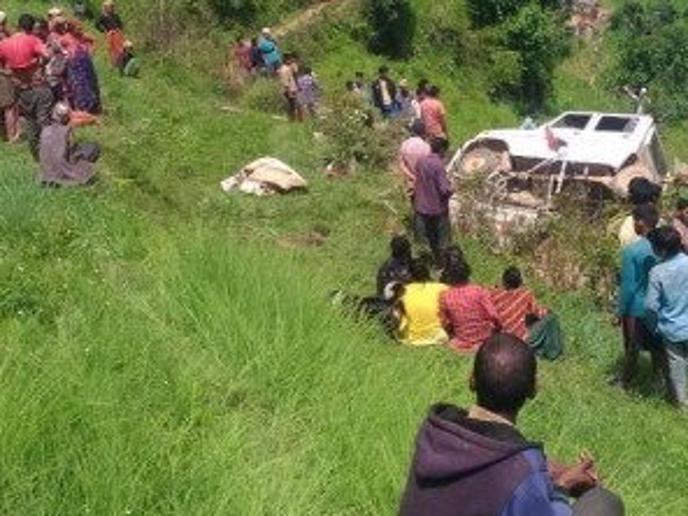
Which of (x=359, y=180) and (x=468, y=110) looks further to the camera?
(x=468, y=110)

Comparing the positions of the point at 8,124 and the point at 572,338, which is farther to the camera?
the point at 8,124

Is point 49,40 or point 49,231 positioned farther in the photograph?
point 49,40

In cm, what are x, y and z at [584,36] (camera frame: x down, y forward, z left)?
(-1248, 5733, -1353)

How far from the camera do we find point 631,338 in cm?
769

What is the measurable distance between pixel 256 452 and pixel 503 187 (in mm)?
8384

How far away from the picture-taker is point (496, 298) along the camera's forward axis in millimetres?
8201

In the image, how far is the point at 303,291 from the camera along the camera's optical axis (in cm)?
581

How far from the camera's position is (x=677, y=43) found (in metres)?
44.9

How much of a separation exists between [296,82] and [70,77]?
4827mm

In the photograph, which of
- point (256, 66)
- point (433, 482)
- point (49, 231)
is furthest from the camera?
point (256, 66)

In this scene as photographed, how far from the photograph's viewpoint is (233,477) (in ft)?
12.6

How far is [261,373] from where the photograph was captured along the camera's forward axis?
4.97 m

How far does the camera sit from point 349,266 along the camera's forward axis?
1038cm

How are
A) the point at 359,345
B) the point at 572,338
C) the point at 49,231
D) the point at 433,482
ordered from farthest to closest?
the point at 572,338, the point at 49,231, the point at 359,345, the point at 433,482

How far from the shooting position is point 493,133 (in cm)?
1368

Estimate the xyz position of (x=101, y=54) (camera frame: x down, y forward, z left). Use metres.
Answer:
(-3.43, 17.44, 4.09)

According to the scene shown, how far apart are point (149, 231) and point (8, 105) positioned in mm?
4946

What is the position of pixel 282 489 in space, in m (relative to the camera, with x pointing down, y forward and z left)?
(0.84, 3.81, 0.22)

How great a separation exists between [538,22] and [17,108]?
82.3 feet

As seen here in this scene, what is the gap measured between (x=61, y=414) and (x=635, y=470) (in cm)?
297

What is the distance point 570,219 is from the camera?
1093 centimetres

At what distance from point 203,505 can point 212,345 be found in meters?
1.56
